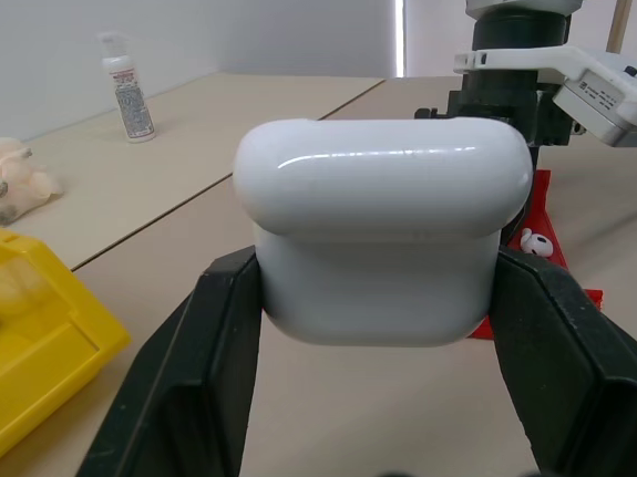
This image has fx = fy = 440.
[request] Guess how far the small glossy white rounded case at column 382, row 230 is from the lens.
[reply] 76 millimetres
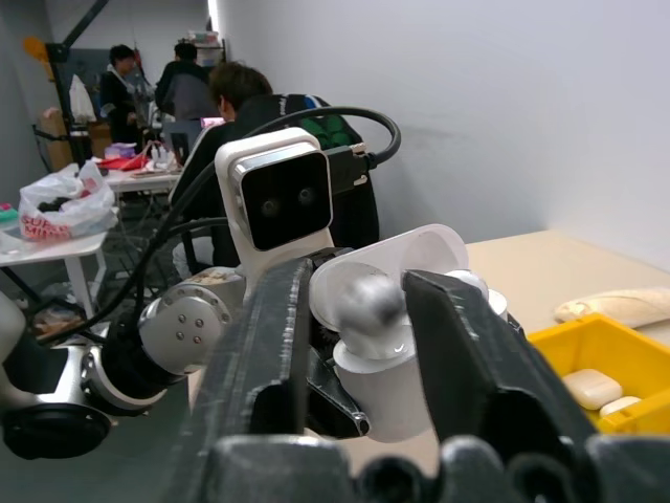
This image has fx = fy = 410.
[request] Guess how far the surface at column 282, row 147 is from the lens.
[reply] 186 millimetres
